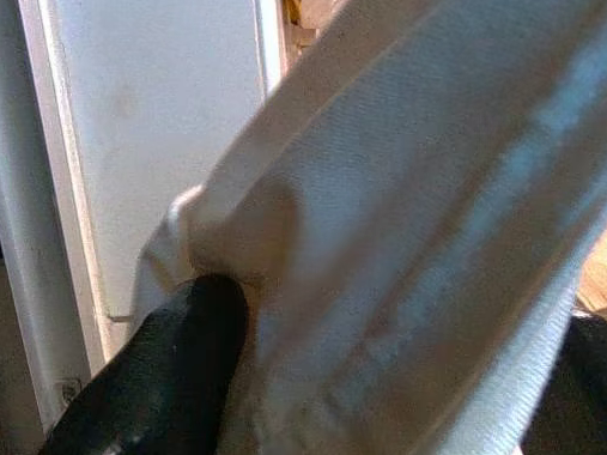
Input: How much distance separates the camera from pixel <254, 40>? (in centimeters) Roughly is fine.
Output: 34 cm from the camera.
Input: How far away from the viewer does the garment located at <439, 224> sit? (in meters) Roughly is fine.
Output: Roughly 0.07 m from the viewpoint.
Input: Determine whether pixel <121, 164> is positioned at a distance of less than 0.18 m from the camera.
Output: Nope
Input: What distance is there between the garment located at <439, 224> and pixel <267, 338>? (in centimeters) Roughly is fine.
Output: About 3 cm.
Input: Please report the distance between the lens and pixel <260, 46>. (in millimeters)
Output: About 345 mm from the camera.
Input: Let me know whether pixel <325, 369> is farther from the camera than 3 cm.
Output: Yep
